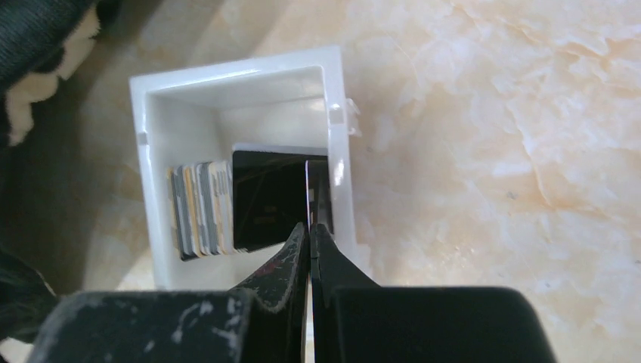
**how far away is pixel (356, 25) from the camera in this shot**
22.8 cm.

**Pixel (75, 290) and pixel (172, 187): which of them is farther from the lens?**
Pixel (75, 290).

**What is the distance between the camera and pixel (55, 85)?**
23.9 cm.

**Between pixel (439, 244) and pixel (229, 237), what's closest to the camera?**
Pixel (229, 237).

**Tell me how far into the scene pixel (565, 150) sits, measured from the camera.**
20.9 cm.

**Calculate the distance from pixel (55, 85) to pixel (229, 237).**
18.6 cm.

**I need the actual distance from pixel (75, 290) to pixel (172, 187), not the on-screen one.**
20.6 cm.

